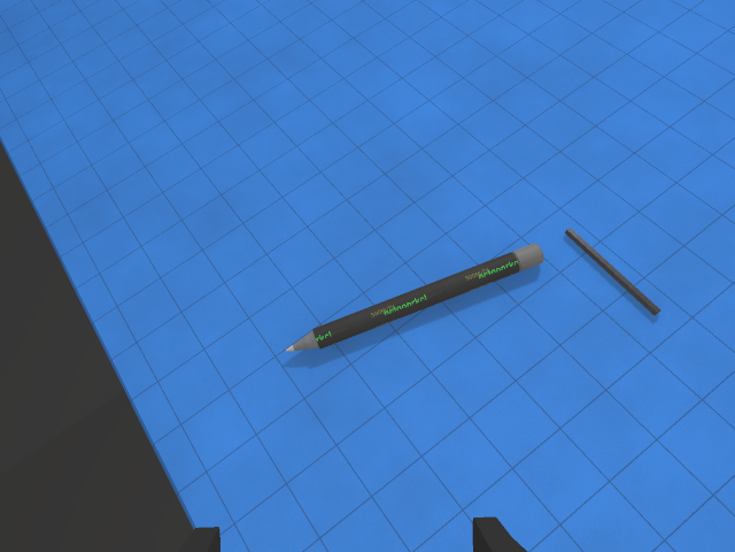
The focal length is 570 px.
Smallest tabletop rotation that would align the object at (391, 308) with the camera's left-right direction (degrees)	19 deg
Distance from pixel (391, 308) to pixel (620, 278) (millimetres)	115 mm
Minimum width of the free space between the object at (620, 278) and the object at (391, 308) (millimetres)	19 mm
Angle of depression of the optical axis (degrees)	60 deg
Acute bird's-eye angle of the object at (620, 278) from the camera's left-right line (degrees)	57 deg
